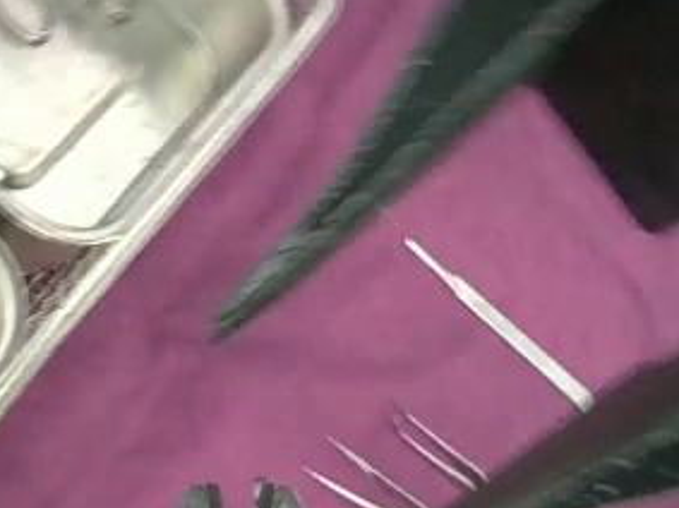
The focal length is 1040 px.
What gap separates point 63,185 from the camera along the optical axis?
0.363 metres

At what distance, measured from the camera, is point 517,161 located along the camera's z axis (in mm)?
535

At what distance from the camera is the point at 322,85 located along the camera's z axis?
471mm

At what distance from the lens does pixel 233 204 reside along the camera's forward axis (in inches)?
16.26

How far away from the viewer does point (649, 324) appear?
547mm

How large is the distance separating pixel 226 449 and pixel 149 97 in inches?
5.45

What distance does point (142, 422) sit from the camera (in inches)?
13.81

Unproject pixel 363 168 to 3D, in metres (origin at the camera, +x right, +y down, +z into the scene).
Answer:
(0.003, -0.013, 0.163)

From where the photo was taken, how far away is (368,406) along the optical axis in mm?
414

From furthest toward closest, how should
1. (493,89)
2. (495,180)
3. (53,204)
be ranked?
(495,180) > (53,204) > (493,89)

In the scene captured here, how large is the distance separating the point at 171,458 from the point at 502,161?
0.824 ft

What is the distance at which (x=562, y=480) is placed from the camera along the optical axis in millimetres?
164

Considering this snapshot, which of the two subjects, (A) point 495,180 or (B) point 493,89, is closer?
(B) point 493,89

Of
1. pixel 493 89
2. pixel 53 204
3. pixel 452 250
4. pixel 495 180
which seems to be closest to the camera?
pixel 493 89

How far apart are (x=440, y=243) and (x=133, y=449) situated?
0.623ft

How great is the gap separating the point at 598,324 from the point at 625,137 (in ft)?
1.127

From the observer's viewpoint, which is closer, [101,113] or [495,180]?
[101,113]

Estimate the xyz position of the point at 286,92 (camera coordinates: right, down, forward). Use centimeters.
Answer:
(-2.4, -6.8, 45.7)

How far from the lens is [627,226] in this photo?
569mm

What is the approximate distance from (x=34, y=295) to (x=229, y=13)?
170mm

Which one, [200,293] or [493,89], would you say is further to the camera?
[200,293]

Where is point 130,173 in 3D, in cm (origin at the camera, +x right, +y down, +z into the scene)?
(-7.8, -2.9, 38.3)

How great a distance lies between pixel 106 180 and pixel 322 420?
0.398ft
